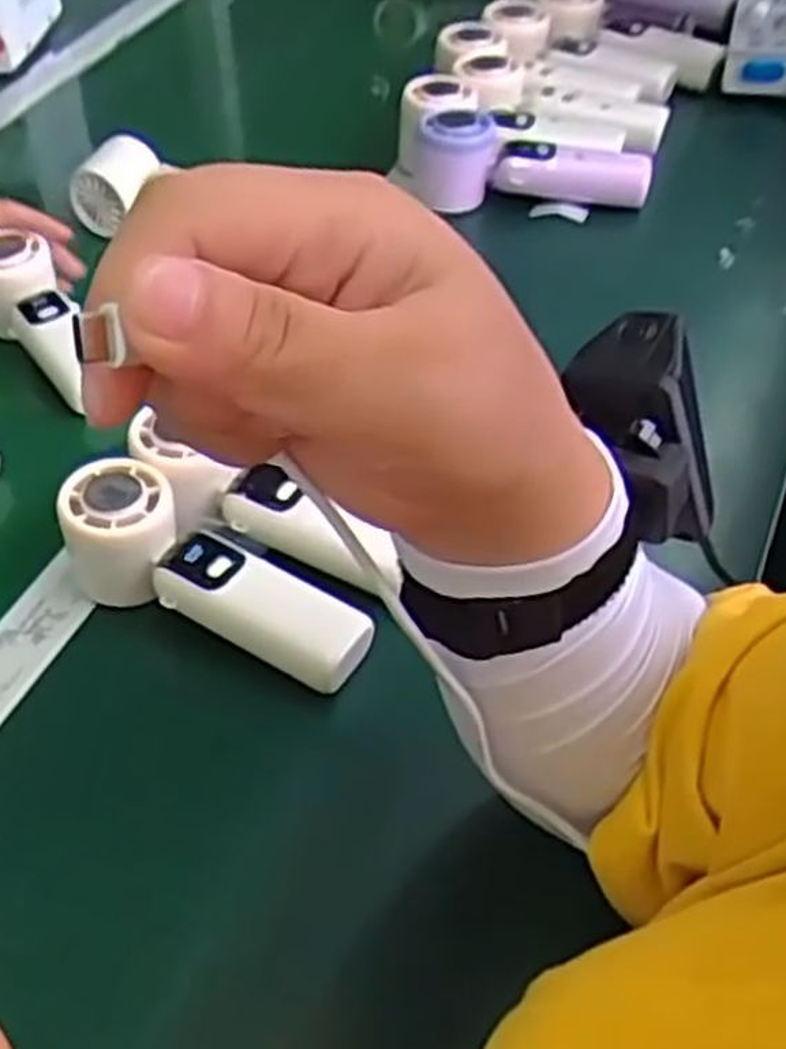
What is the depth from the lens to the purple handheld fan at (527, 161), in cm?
74.8
